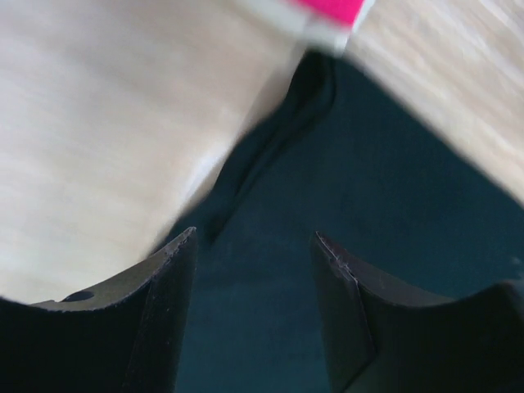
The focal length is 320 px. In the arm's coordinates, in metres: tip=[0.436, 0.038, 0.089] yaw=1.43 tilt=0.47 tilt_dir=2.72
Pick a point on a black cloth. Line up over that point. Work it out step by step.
Black cloth: at (339, 164)
Spot straight below the gripper: (241, 183)
Error right in the image ≈ 0.064 m
Error up in the image ≈ 0.011 m
Image right, in the arm's axes = (cos(yaw), sin(yaw)) = (cos(1.43), sin(1.43)) = (0.140, 0.990)
Image up, in the arm's axes = (-sin(yaw), cos(yaw)) = (-0.990, 0.140)
Move = error right * image right + error up * image up = 0.064 * (0.140, 0.990) + 0.011 * (-0.990, 0.140) = (-0.002, 0.065) m
Target = tip + move = (0.436, 0.038) + (-0.002, 0.065) = (0.434, 0.103) m
Distance to move = sqrt((-0.002)^2 + 0.065^2) = 0.065 m
Lined up before the move (within 0.02 m)? 0.065 >= 0.02, so no
